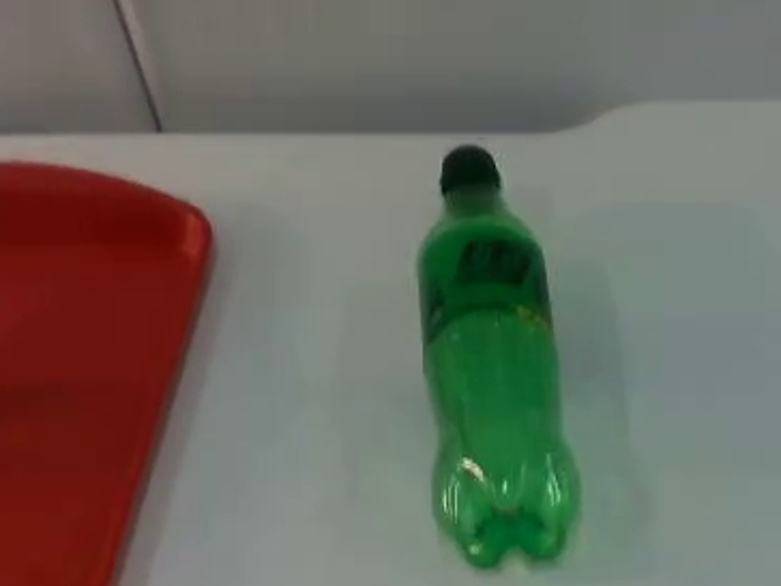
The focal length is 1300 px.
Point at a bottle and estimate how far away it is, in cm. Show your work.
Position in the image: (505, 479)
Edges: (426, 360), (556, 351)
Size in the image = √((556 − 426)² + (360 − 351)²) = 130 px
Physical size ≈ 5.7 cm
Distance = focal length × physical size / size in the image = 1300 × 5.7 / 130 = 57.0 cm
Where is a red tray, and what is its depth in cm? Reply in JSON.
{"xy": [48, 284], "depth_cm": 67.8}
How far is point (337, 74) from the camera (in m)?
0.752
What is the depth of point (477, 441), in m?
0.534
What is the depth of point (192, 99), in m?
0.773
